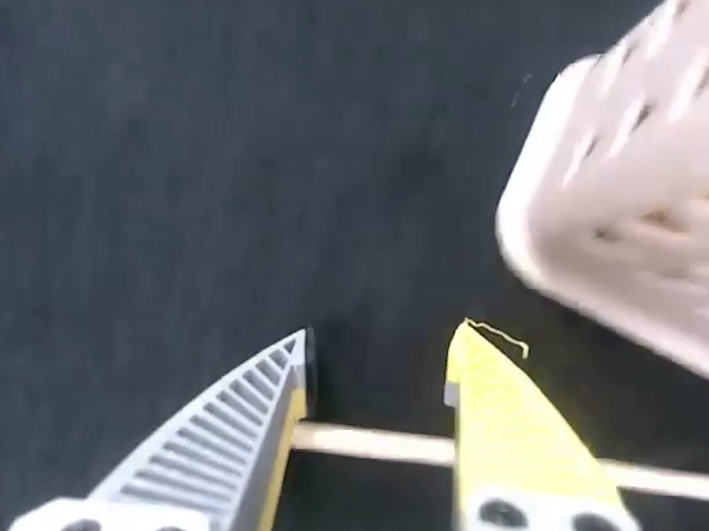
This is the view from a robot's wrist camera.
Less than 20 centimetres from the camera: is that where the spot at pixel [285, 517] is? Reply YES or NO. YES.
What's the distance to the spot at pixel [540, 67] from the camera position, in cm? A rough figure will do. 16
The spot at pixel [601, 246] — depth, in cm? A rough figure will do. 12
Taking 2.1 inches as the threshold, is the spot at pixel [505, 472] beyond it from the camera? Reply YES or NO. YES.
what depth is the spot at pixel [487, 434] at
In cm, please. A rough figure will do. 9
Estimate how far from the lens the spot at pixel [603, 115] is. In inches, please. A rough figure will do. 5
